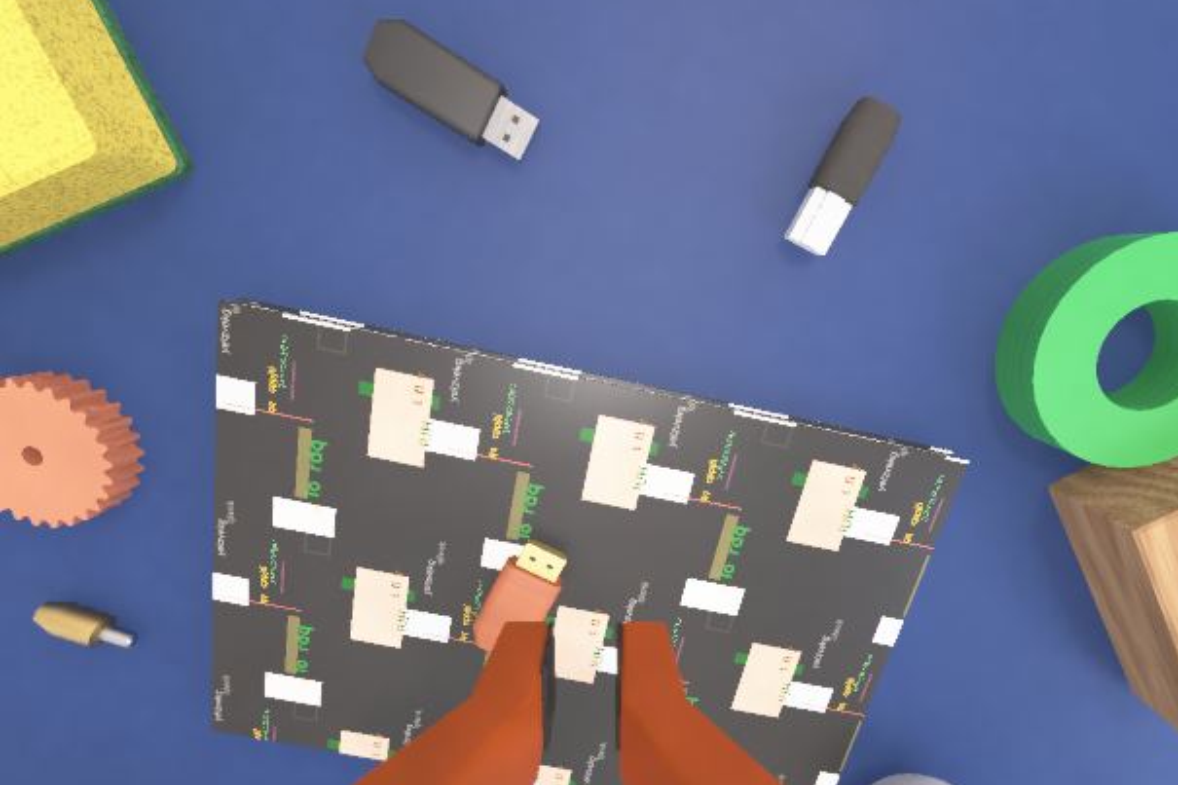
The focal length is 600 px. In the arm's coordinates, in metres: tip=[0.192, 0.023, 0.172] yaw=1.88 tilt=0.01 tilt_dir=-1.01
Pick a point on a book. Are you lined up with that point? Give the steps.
Book: at (618, 482)
Going straight down, the gripper lands at: (599, 520)
Error right in the image ~ 0.005 m
Error up in the image ~ 0.013 m
Image right, in the arm's axes = (cos(yaw), sin(yaw)) = (cos(1.88), sin(1.88)) = (-0.304, 0.953)
Image up, in the arm's axes = (-sin(yaw), cos(yaw)) = (-0.953, -0.304)
Move = error right * image right + error up * image up = 0.005 * (-0.304, 0.953) + 0.013 * (-0.953, -0.304) = (-0.014, 0.001) m
New position = tip + move = (0.192, 0.023) + (-0.014, 0.001) = (0.178, 0.024) m
Distance to move = sqrt((-0.014)**2 + 0.001**2) = 0.014 m
Lined up (within 0.02 m)? 0.014 < 0.02, so yes
